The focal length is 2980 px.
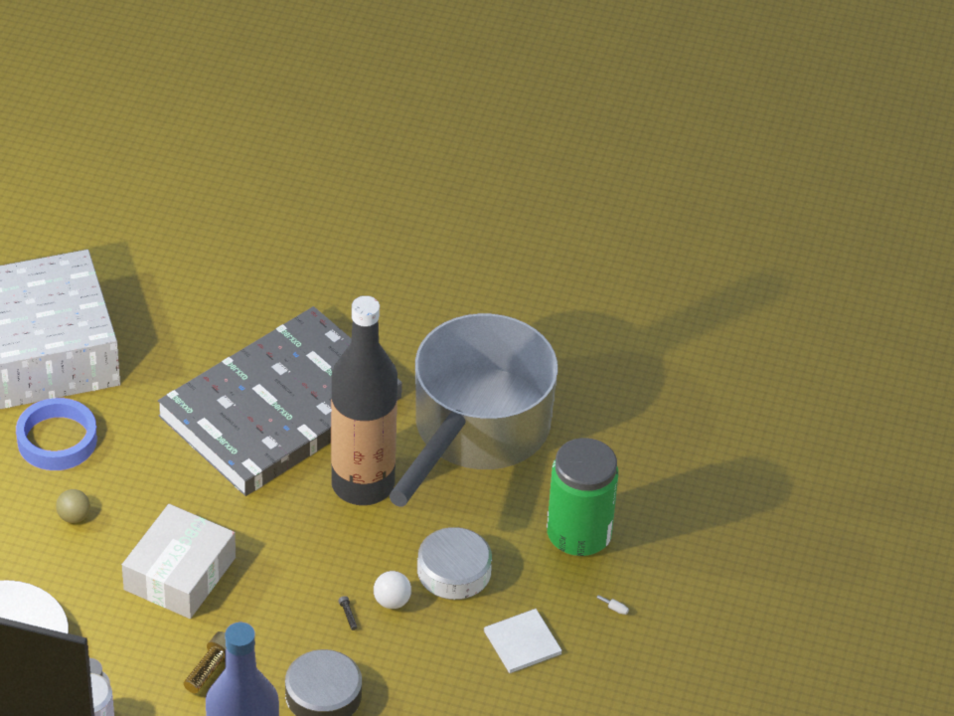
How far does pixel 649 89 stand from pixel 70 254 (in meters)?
0.855

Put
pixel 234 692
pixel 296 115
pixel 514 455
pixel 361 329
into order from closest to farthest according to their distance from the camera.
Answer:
pixel 234 692 < pixel 361 329 < pixel 514 455 < pixel 296 115

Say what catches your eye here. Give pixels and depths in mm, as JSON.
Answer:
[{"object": "can", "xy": [454, 563], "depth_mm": 3418}, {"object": "ball", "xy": [73, 506], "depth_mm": 3454}]

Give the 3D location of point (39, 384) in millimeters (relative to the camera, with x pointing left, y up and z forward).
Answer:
(528, -32, 3588)

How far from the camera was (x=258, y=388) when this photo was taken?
3600 mm

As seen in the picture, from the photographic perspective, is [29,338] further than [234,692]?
Yes

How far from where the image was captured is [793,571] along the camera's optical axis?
3474 millimetres

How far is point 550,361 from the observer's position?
11.749 feet

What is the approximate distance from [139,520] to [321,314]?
0.374 metres

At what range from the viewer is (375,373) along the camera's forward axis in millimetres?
3371

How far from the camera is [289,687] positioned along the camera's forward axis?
10.796 ft

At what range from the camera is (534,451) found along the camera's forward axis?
140.94 inches

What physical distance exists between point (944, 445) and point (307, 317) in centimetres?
79.6

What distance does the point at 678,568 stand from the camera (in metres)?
3.470

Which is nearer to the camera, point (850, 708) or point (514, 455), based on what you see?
point (850, 708)

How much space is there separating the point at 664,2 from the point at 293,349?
860 millimetres

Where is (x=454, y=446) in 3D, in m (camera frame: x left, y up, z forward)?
(0.027, -0.105, 3.542)

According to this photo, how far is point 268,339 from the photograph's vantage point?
11.993ft
